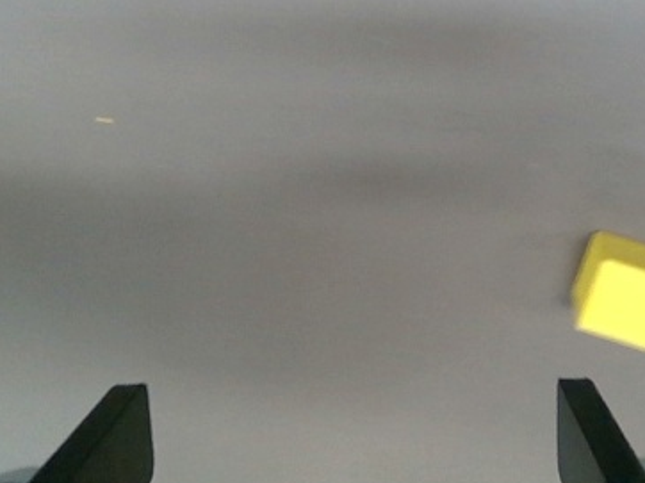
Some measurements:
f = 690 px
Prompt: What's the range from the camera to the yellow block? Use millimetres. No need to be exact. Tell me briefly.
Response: The distance from the camera to the yellow block is 423 millimeters.

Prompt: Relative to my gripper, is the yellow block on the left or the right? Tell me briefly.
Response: Relative to my fingers, the yellow block is on my right.

